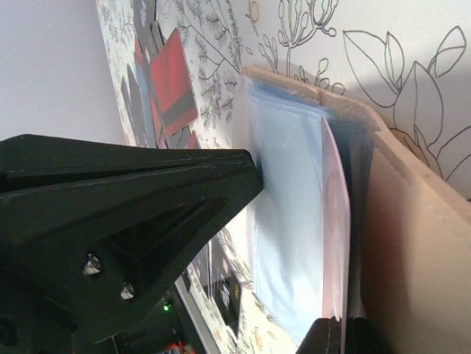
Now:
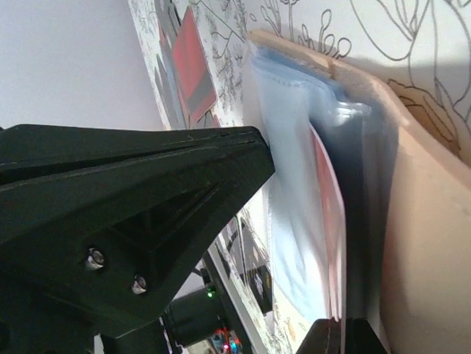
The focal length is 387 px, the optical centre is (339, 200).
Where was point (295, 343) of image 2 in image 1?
[262, 353]
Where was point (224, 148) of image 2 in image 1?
[220, 168]
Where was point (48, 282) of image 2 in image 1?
[49, 282]
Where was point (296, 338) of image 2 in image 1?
[263, 347]
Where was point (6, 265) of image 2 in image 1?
[15, 264]
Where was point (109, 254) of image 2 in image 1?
[103, 260]
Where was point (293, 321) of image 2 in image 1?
[262, 330]
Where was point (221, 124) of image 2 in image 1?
[200, 140]
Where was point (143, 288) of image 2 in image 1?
[132, 294]
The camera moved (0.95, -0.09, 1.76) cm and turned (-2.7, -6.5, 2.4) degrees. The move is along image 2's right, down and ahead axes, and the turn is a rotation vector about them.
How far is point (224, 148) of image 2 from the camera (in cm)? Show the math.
Same point in image 1: (220, 168)
Lens distortion: small
Without the rotation = (220, 168) rotated by (2.7, 6.5, -2.4) degrees = (265, 155)
Parallax in x = 265 − 224 = 41 px
Pixels from centre = 265 − 339 = -74 px
Depth = (focal length × move right − pixels from centre × move ahead) ÷ parallax = (387 × 0.95 − (-74) × 1.76) ÷ 41 = (367.65 − (-130.24)) ÷ 41 = 497.89 ÷ 41 = 12.1 cm
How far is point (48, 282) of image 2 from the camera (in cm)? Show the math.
Same point in image 1: (49, 282)
Lens distortion: small
Without the rotation = (49, 282) rotated by (2.7, 6.5, -2.4) degrees = (118, 268)
Parallax in x = 118 − 48 = 70 px
Pixels from centre = 118 − 339 = -221 px
Depth = (focal length × move right − pixels from centre × move ahead) ÷ parallax = (387 × 0.95 − (-221) × 1.76) ÷ 70 = (367.65 − (-388.96)) ÷ 70 = 756.61 ÷ 70 = 10.8 cm
